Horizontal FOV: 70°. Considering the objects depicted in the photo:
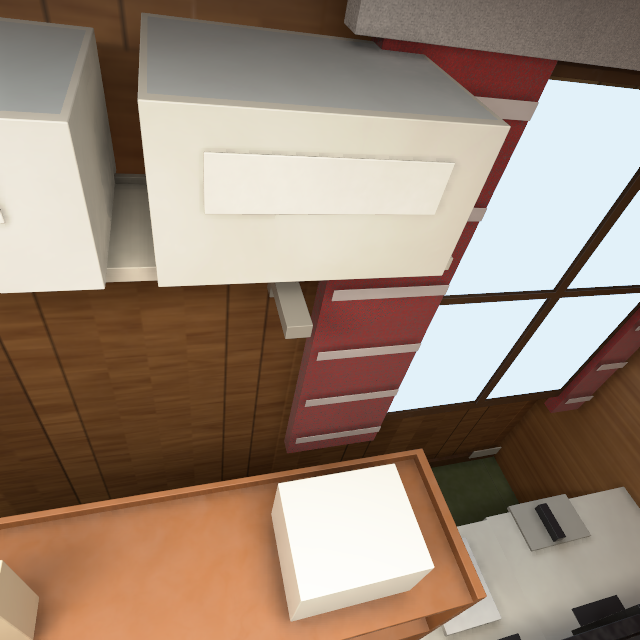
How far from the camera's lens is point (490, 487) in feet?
9.238

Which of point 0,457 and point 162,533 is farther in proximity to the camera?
point 0,457

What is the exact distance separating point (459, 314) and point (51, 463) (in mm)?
1698

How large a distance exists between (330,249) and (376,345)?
79.5 cm

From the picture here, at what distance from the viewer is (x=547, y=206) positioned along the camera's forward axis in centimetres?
126.8

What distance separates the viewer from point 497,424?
2.683 m

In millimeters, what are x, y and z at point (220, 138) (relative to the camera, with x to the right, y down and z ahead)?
(-122, -223, 558)

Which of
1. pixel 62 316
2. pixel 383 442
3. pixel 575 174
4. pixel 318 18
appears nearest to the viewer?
pixel 318 18

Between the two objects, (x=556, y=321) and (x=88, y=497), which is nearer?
(x=556, y=321)

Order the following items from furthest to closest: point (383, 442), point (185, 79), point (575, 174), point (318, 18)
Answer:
point (383, 442)
point (575, 174)
point (318, 18)
point (185, 79)

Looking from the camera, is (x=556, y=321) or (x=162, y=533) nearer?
(x=162, y=533)

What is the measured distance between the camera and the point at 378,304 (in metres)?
1.337

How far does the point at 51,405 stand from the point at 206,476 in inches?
35.37

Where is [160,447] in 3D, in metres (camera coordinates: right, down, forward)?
(-0.687, 0.549, 1.952)

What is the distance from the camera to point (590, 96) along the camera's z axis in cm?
104.7

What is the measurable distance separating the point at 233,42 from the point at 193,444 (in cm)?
167.9

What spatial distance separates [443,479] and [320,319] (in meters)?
1.935

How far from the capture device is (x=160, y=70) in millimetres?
575

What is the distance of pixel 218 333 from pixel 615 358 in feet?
5.624

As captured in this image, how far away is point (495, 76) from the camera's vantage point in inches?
36.12

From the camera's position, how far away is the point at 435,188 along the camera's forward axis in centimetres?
68.8

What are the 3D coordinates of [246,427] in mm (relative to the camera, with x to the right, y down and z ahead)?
(-326, 476, 2009)

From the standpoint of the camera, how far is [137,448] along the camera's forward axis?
1914 mm
